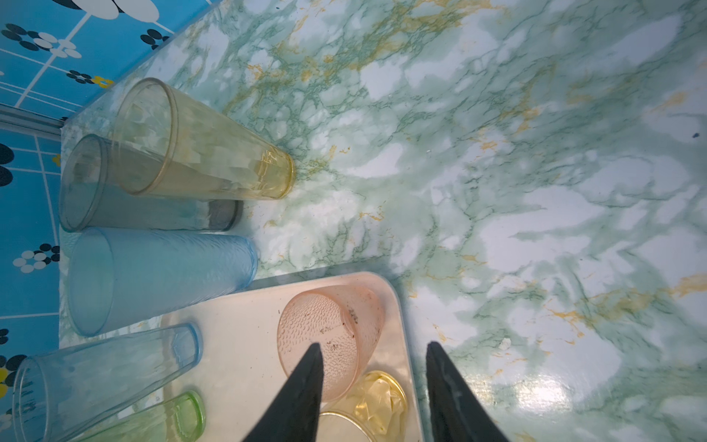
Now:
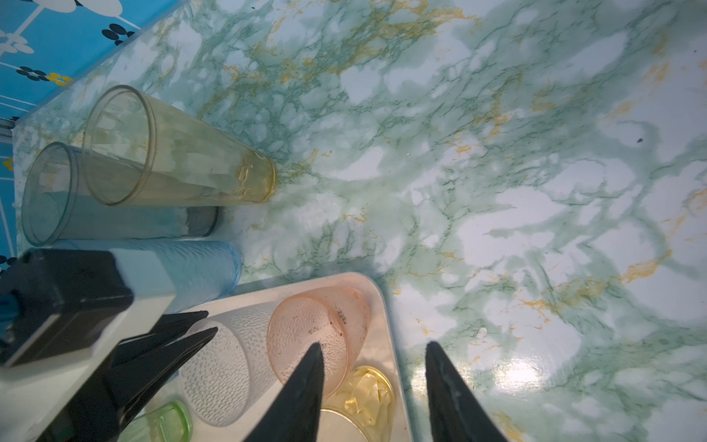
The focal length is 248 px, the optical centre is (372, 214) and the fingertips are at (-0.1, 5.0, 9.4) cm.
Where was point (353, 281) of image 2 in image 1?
[367, 281]
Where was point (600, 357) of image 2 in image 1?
[644, 381]
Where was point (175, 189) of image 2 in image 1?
[196, 181]
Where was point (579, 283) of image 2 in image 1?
[619, 294]
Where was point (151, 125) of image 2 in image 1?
[173, 116]
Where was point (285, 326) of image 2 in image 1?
[296, 323]
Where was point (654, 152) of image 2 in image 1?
out of view
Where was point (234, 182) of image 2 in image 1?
[253, 176]
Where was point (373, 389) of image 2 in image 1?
[385, 395]
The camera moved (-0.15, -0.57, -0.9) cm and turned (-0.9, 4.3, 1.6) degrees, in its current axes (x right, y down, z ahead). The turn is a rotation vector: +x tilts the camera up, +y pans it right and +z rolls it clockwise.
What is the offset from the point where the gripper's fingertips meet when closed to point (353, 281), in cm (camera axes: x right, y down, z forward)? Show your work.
Same point in image 1: (367, 281)
Lens distortion: small
Without the rotation = (367, 281) rotated by (0.9, -4.3, -1.6) degrees = (350, 277)
Parallax in y = 277 - 281 = -4 px, too small to triangulate
Depth ≈ 25.1 cm
Right of the camera ≈ -2.0 cm
Down from the camera ≈ 6.3 cm
Offset = (right, down, depth) - fingertips = (-2.0, 6.3, 25.1) - (-0.1, 5.0, 9.4) = (-1.9, 1.3, 15.7) cm
Is that point where the fingertips would close? no
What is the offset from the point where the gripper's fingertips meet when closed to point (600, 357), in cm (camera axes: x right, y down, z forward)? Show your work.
Same point in image 1: (644, 381)
Lens distortion: small
Without the rotation = (644, 381) rotated by (0.9, -4.3, -1.6) degrees = (608, 357)
Parallax in x = 608 - 600 = 8 px, too small to triangulate
Depth ≈ 19.5 cm
Right of the camera ≈ 17.8 cm
Down from the camera ≈ 10.6 cm
Offset = (right, down, depth) - fingertips = (17.8, 10.6, 19.5) - (-0.1, 5.0, 9.4) = (17.9, 5.6, 10.1) cm
Is that point where the fingertips would close? no
